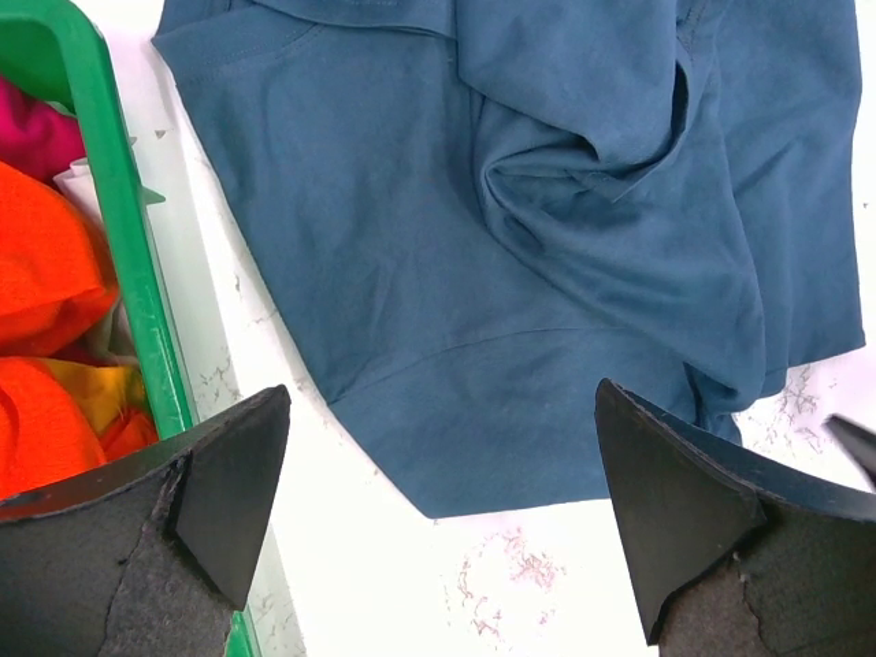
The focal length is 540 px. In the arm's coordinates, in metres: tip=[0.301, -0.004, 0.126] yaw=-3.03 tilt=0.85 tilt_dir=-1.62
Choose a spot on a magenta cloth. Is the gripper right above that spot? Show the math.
Magenta cloth: at (41, 140)
Where the gripper would land: (401, 359)
Gap right in the image: about -0.134 m
Gap up in the image: about 0.086 m
Image right, in the arm's axes = (cos(yaw), sin(yaw)) = (cos(-3.03), sin(-3.03)) = (-0.994, -0.111)
Image up, in the arm's axes = (-sin(yaw), cos(yaw)) = (0.111, -0.994)
Move = gap right * image right + gap up * image up = -0.134 * (-0.994, -0.111) + 0.086 * (0.111, -0.994) = (0.143, -0.071) m
Target = tip + move = (0.301, -0.004) + (0.143, -0.071) = (0.444, -0.075) m
Length of the move = sqrt(0.143^2 + (-0.071)^2) = 0.160 m
Lined up (within 0.02 m)? 0.160 >= 0.02, so no
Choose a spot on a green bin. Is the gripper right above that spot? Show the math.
Green bin: at (52, 51)
Where the gripper would land: (401, 359)
Gap right in the image: about -0.125 m
Gap up in the image: about 0.115 m
Image right, in the arm's axes = (cos(yaw), sin(yaw)) = (cos(-3.03), sin(-3.03)) = (-0.994, -0.111)
Image up, in the arm's axes = (-sin(yaw), cos(yaw)) = (0.111, -0.994)
Move = gap right * image right + gap up * image up = -0.125 * (-0.994, -0.111) + 0.115 * (0.111, -0.994) = (0.137, -0.100) m
Target = tip + move = (0.301, -0.004) + (0.137, -0.100) = (0.438, -0.104) m
Length of the move = sqrt(0.137^2 + (-0.100)^2) = 0.170 m
Lined up (within 0.02 m)? 0.170 >= 0.02, so no
